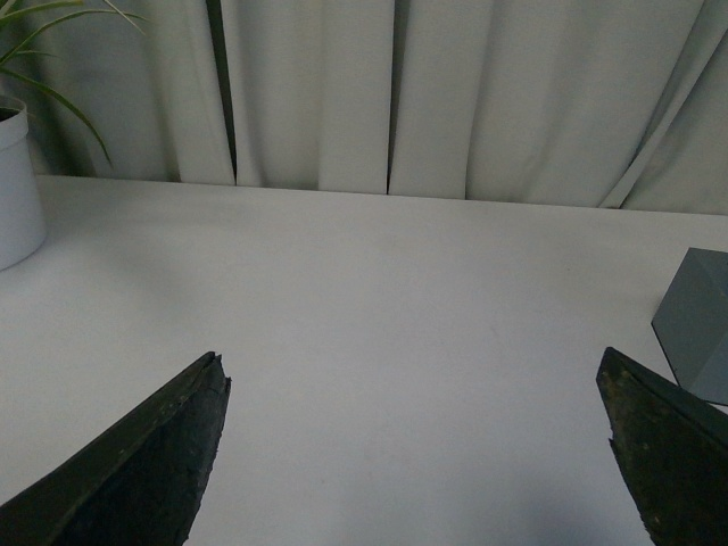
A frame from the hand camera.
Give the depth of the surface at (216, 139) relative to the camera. around 56.5 cm
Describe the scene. A mostly empty white surface sits in front of a pale grey curtain. A white pot with a long-leaved green plant is partly in view on the left, and a dark grey angular object is at the right edge. Two dark gripper fingers reach in from the lower corners.
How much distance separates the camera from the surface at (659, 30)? around 46.3 cm
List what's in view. A potted plant, a dark grey angular object, a white surface, a pale curtain and two dark gripper fingers.
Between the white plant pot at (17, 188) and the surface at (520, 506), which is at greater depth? the white plant pot at (17, 188)
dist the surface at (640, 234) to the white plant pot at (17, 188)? around 68.6 cm
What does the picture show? It shows a gripper's view of a bare white surface with a potted plant on the left, a dark grey block-like object on the right and a curtain behind.
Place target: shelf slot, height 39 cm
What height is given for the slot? 39 cm
